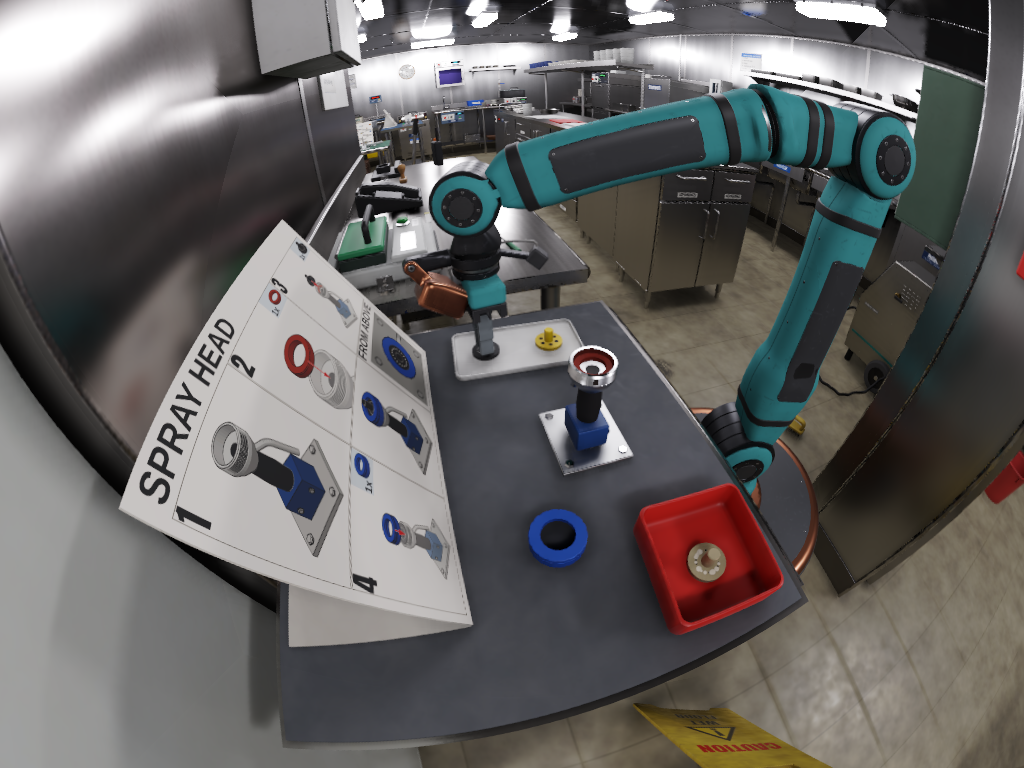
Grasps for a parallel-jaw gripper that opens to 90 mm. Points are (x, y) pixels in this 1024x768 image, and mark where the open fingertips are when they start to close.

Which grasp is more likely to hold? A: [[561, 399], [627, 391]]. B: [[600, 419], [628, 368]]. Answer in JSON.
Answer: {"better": "A", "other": "slips"}

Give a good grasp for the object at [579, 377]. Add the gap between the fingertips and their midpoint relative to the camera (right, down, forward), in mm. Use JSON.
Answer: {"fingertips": [[557, 379], [624, 387]], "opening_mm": 73, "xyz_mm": [85, 0, 423]}

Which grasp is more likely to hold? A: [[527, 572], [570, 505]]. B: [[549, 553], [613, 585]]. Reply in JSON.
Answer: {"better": "A", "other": "finger_hits_object"}

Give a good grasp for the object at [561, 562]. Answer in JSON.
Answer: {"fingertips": [[518, 536], [595, 544]]}

